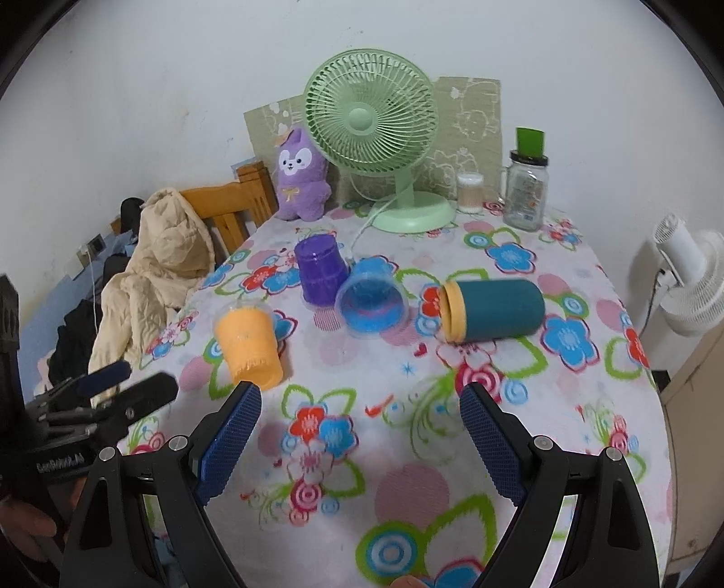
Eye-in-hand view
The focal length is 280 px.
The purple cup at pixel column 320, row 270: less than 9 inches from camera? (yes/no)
No.
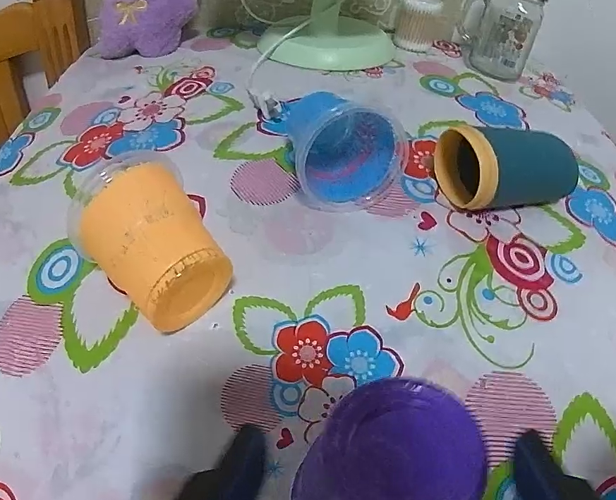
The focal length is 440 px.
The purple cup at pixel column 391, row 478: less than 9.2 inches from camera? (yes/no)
Yes.
